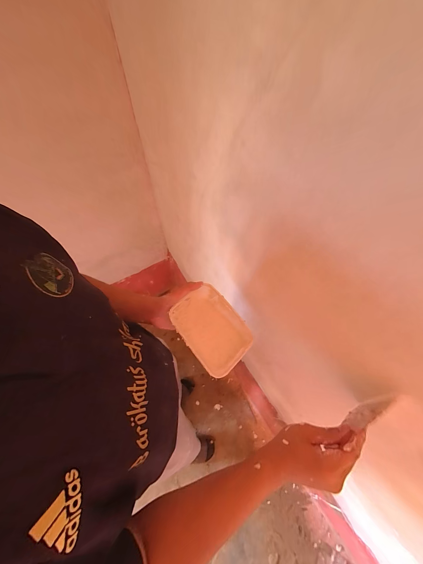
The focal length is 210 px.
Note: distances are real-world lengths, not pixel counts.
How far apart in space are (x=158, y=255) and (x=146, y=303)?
2.847 feet

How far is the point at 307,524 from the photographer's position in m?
1.128

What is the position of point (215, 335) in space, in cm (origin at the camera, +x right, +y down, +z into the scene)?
(0.9, 11.9, 47.4)

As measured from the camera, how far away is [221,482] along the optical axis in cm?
33.2

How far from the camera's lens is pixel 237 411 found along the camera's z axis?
1338 millimetres

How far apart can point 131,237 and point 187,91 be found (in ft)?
2.180

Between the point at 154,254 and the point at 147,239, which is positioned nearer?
the point at 147,239

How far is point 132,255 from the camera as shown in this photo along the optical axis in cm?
112.8

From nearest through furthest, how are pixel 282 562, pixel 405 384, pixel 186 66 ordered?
pixel 405 384, pixel 186 66, pixel 282 562

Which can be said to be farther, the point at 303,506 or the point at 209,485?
the point at 303,506

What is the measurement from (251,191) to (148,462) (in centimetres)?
50.4

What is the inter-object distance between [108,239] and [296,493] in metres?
1.670

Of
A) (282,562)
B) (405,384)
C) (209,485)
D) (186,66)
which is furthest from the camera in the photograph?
(282,562)

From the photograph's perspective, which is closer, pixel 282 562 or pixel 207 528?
pixel 207 528

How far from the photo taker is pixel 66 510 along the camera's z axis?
6.22 inches

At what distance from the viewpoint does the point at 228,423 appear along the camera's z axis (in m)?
1.316

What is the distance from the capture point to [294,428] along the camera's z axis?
0.335 meters

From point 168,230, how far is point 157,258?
37.2 cm

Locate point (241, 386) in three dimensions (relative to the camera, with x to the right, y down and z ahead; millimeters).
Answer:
(182, 638, 1304)

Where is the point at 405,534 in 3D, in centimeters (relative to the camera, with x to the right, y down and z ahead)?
(44.5, 57.9, 48.9)

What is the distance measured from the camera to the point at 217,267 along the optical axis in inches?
27.44

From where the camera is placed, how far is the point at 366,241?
254 mm

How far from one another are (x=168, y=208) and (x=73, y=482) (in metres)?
0.826
